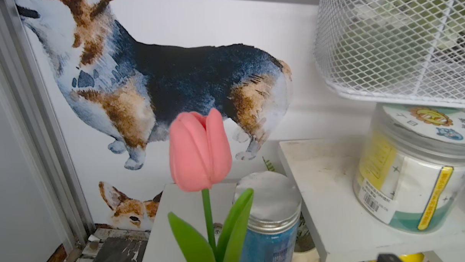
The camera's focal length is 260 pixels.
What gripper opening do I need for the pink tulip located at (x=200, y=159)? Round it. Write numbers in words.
Three centimetres.
